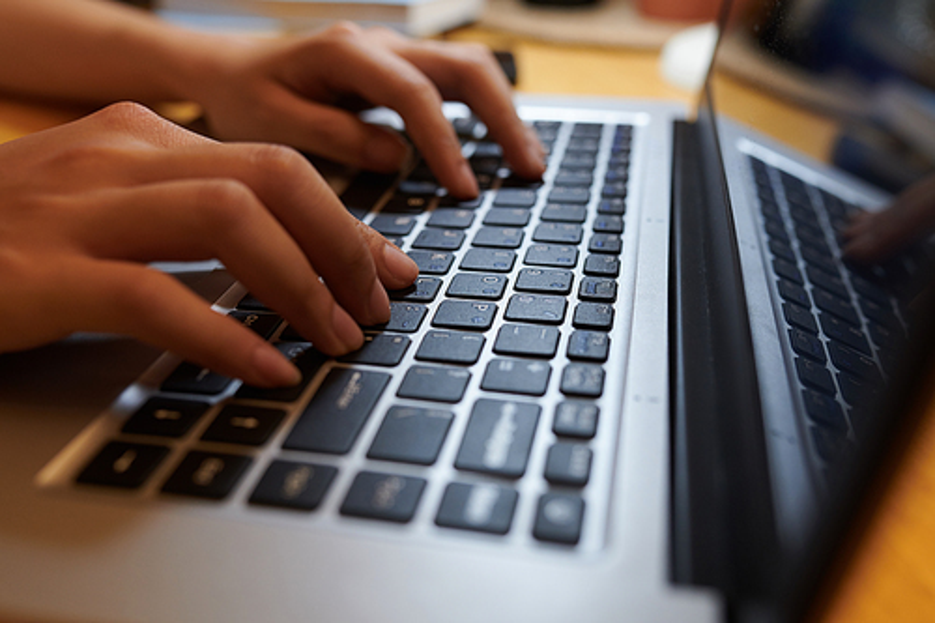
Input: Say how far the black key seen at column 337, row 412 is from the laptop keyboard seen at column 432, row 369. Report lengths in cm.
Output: 2.6 cm
